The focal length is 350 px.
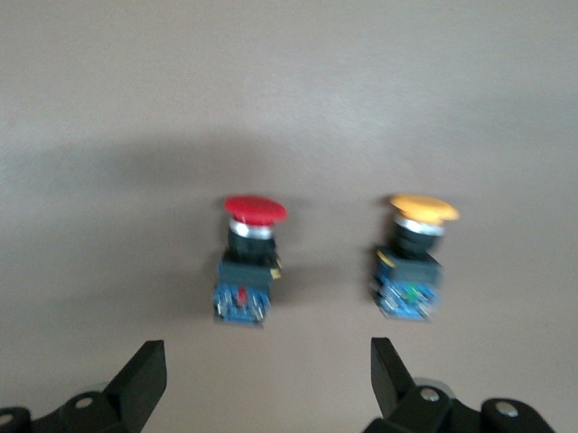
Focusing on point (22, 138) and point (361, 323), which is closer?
point (22, 138)

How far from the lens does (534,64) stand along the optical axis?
0.742ft

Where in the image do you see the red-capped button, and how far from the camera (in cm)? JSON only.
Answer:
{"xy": [248, 262], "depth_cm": 21.8}

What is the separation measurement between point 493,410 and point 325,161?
166 mm

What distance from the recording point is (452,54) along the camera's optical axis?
22.1 cm

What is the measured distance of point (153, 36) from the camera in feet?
0.678

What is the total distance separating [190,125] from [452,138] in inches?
6.77

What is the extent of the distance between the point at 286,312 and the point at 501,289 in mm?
163

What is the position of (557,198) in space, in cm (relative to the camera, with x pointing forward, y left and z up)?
(24.8, -19.1, 1.4)

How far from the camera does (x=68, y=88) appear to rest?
0.687 feet

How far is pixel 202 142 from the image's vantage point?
0.222 m

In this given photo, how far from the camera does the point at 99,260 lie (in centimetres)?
23.4

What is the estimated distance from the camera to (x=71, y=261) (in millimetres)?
232

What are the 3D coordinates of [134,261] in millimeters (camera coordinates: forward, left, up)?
(236, 106, -29)

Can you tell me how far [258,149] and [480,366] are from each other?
24.1 centimetres

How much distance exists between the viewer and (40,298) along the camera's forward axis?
0.774 ft

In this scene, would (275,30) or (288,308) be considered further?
(288,308)
